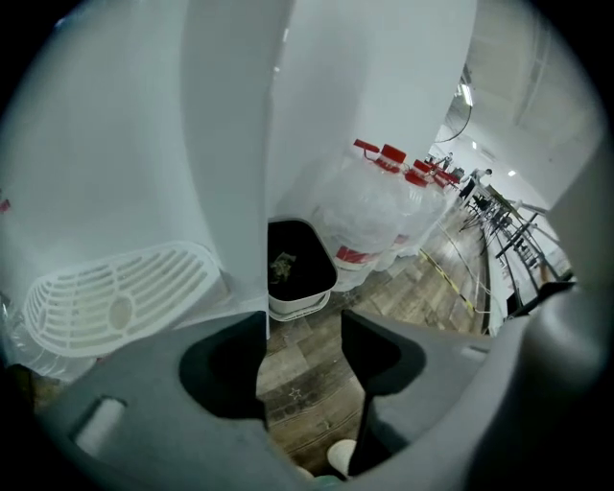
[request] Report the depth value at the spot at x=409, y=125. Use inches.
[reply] 16.3
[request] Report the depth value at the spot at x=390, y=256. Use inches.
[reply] 25.0
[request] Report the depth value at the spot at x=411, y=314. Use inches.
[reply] 21.9
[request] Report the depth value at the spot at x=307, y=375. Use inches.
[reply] 13.9
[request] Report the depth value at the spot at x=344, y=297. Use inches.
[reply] 22.2
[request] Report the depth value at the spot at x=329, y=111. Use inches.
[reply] 11.1
